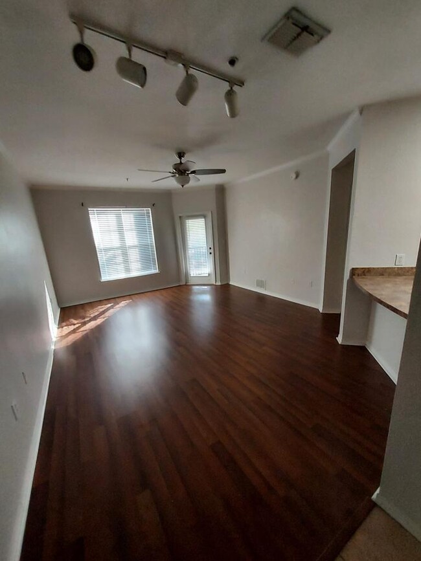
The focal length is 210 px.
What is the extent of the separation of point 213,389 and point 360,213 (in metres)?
2.32

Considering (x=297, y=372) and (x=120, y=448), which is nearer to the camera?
(x=120, y=448)

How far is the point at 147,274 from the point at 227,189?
3030 millimetres

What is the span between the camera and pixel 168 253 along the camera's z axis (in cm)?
575

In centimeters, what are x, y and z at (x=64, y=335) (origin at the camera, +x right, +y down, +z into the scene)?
(-237, 90, 336)

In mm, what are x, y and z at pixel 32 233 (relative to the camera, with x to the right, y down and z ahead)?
(-2889, -768, 3357)

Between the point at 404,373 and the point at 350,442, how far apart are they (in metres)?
0.83

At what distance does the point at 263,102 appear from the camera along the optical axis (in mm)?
1849

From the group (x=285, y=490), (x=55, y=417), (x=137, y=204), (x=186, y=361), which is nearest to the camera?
(x=285, y=490)

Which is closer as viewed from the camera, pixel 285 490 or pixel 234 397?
pixel 285 490

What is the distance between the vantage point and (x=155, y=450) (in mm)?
1452

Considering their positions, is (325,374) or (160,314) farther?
(160,314)

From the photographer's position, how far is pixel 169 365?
2.38m

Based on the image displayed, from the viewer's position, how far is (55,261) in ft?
14.7

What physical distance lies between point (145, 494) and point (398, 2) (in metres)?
3.02

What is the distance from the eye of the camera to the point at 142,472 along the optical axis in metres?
1.32

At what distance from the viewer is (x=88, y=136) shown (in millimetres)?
2293

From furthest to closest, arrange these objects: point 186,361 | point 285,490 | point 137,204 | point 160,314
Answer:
point 137,204 > point 160,314 > point 186,361 > point 285,490

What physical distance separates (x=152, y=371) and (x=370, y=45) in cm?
318

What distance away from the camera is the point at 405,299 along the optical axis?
63.3 inches

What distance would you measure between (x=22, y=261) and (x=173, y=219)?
150 inches

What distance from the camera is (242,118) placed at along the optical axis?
212 centimetres

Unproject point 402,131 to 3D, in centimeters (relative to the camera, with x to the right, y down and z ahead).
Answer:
(182, -141, 196)
